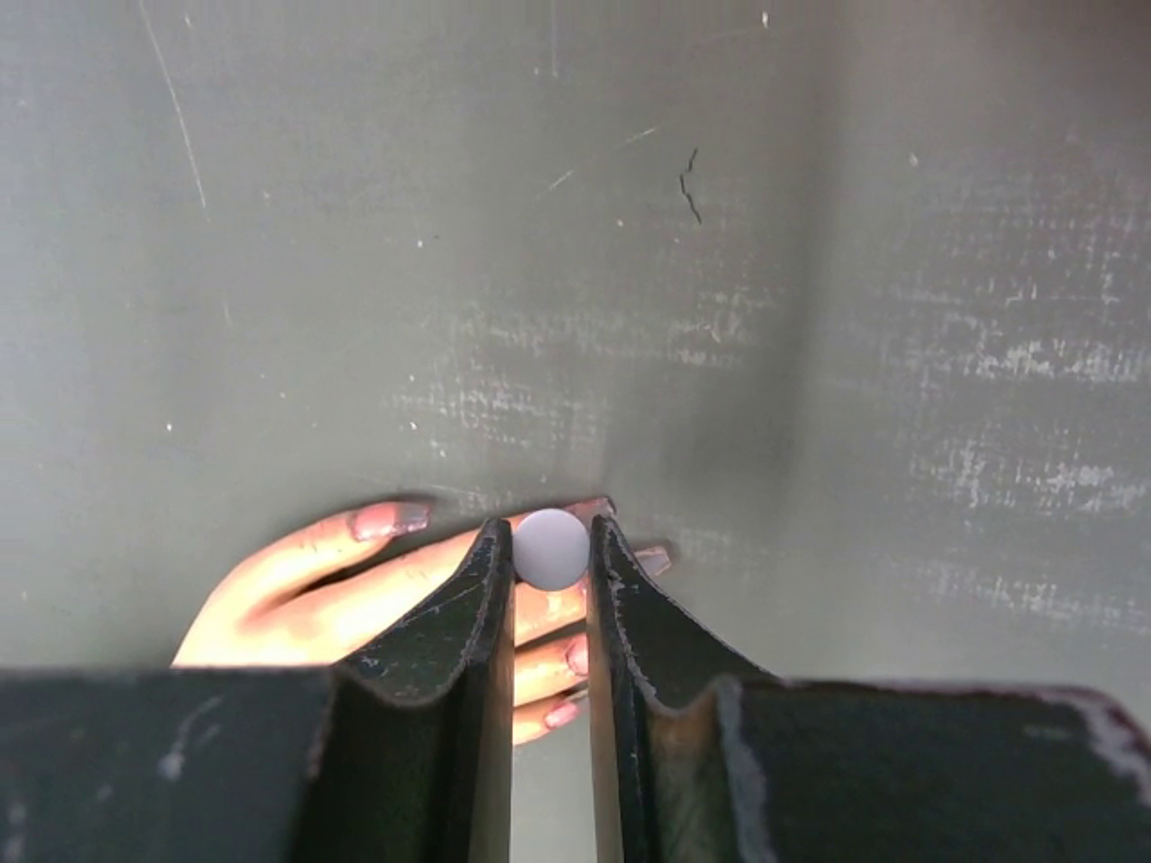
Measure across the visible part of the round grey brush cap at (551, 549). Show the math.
Physical size ≈ 1.6 cm
Edge pixels: (551, 509), (551, 590)
Size in the image = 590 - 509 = 81 px
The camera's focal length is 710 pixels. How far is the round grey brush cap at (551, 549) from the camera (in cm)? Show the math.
Distance = focal length * physical size / size in the image = 710 * 1.6 / 81 = 14.0 cm
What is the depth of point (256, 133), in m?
0.204
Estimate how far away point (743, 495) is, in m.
0.178
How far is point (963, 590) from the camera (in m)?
0.164
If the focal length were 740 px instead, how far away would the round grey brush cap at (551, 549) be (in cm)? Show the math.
Distance = focal length * physical size / size in the image = 740 * 1.6 / 81 = 14.6 cm
